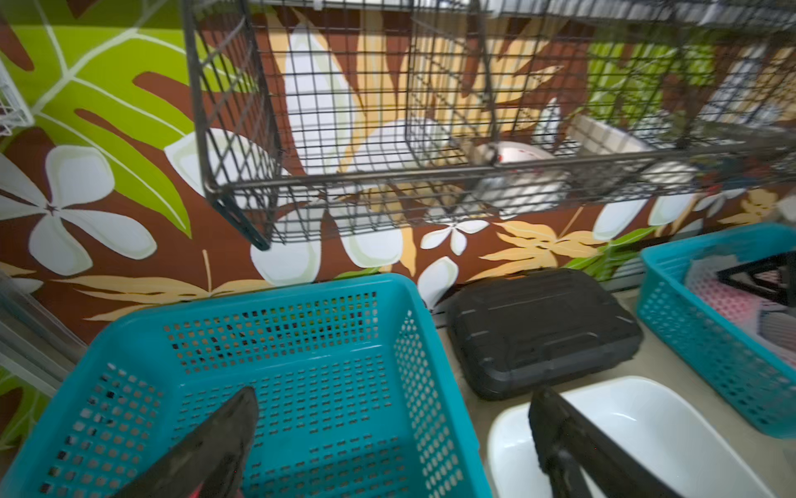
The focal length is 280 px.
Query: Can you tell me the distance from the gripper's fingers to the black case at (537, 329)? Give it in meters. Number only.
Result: 0.329
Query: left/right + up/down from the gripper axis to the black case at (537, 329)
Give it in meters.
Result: right 0.184, down 0.167
